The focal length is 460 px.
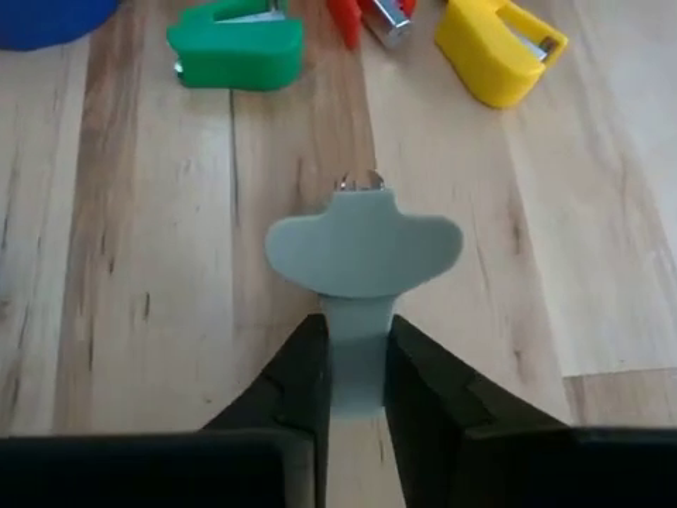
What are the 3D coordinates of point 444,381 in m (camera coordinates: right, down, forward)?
(0.017, 0.020, 0.072)

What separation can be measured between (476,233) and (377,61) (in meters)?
0.067

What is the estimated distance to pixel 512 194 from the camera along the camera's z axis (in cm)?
14.4

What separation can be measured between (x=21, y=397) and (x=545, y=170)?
6.39 inches

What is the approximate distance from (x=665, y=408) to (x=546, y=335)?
0.037 m

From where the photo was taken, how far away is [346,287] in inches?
3.51

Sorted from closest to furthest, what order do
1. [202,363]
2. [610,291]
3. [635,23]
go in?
[202,363] < [610,291] < [635,23]

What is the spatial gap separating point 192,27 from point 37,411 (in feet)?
0.367

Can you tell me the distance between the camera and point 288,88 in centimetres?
14.7

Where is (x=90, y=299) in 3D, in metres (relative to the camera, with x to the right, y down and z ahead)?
(-0.066, 0.012, 0.118)

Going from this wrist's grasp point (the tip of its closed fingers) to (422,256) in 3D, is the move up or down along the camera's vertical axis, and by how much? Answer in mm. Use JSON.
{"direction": "up", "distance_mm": 18}

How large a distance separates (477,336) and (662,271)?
6.4 centimetres

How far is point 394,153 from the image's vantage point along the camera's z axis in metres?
0.144

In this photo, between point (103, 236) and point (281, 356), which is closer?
point (281, 356)

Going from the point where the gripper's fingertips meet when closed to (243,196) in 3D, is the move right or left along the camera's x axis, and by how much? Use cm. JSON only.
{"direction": "left", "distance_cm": 3.3}

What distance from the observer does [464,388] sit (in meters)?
0.070

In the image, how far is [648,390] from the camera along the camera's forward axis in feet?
0.422

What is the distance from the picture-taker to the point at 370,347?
0.318ft

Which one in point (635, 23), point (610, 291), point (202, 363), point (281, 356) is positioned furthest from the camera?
point (635, 23)

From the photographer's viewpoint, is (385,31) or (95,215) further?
(385,31)

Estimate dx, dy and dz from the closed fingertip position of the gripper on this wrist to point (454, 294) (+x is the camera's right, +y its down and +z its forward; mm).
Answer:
(28, -7, 21)

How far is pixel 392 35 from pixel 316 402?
127mm

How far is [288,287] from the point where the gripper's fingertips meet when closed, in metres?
0.027

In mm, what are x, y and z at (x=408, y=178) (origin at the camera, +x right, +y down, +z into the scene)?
(21, -23, 141)

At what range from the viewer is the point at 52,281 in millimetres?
118

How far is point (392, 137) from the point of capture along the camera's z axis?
5.73 inches

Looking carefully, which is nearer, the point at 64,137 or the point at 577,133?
the point at 64,137
